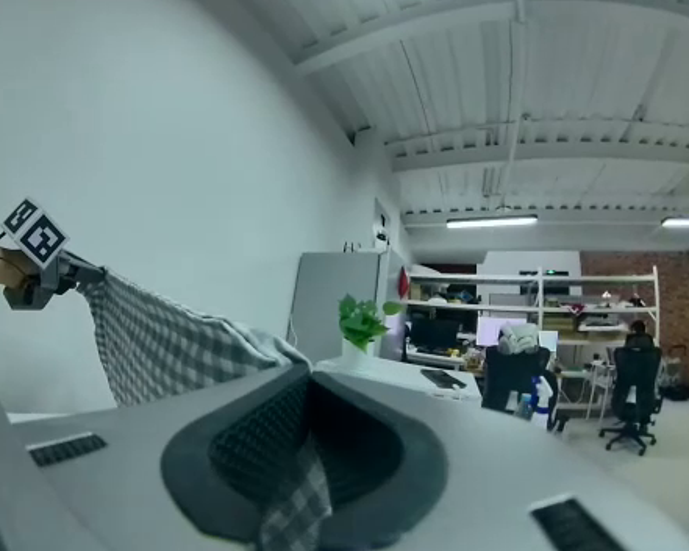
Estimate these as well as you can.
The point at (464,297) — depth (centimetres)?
About 341.2 centimetres.
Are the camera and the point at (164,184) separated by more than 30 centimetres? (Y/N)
Y
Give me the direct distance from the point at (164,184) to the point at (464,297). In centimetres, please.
About 374.2 centimetres, straight-line.
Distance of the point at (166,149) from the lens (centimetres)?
About 64.2 centimetres from the camera.
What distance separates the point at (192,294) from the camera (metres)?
Estimated at 0.815 metres.
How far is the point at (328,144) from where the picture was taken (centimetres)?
Maybe 165.9 centimetres.
